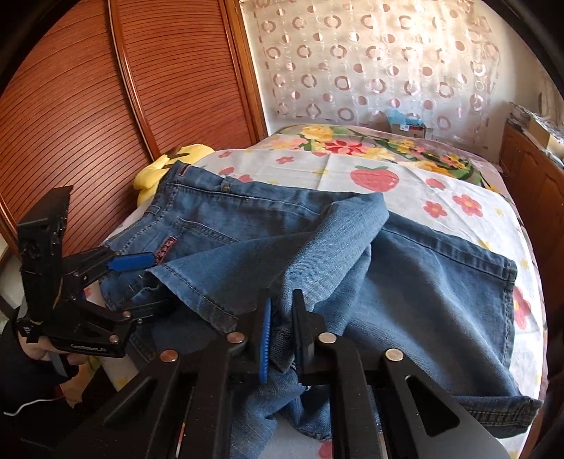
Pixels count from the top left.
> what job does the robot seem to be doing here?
it seems to be handling or folding some clothing laid out on a bed.
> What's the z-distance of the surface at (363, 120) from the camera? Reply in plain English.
Relative to the camera, the surface at (363, 120) sits at a depth of 169.4 cm.
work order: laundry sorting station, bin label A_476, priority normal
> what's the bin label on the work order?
A_476
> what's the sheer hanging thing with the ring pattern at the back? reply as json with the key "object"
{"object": "curtain"}
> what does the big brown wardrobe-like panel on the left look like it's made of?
it looks like it's made of wood.
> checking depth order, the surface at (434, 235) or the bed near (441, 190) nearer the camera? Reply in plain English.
Between the surface at (434, 235) and the bed near (441, 190), the one closer to the camera is the surface at (434, 235).
